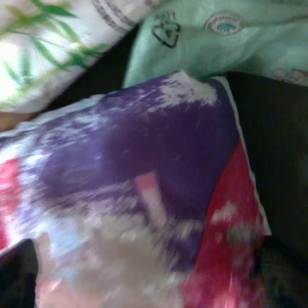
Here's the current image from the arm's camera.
- distance, fingertips to the mint-green packet seen at <287, 51>: 9.0 centimeters
